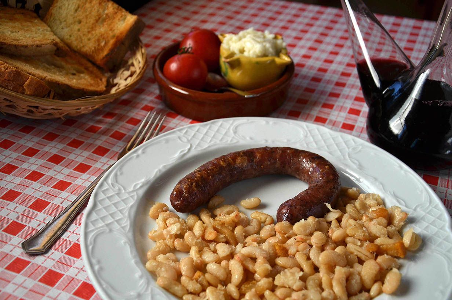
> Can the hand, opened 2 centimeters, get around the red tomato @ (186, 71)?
nope
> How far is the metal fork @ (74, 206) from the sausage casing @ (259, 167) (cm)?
15.3
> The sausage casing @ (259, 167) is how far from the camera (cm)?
55.5
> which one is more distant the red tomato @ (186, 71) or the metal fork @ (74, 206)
red tomato
